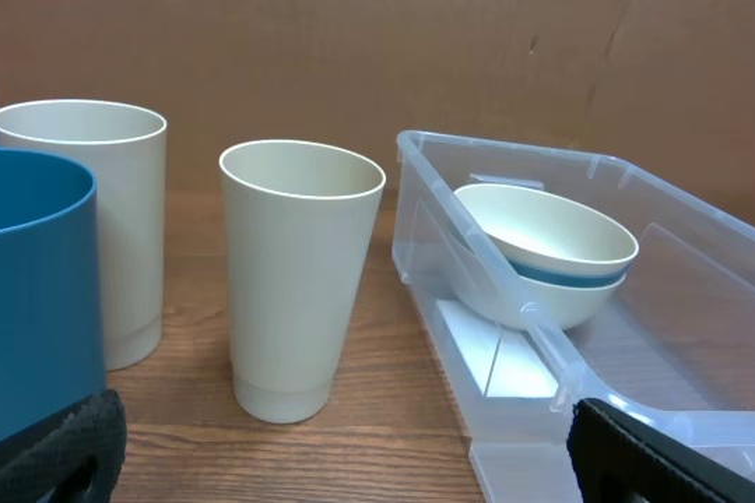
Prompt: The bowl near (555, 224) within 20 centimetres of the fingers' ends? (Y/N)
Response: N

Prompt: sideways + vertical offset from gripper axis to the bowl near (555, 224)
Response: right 21.8 centimetres and down 11.3 centimetres

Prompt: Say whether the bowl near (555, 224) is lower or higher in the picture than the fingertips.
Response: higher

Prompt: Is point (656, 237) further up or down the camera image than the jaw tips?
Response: up

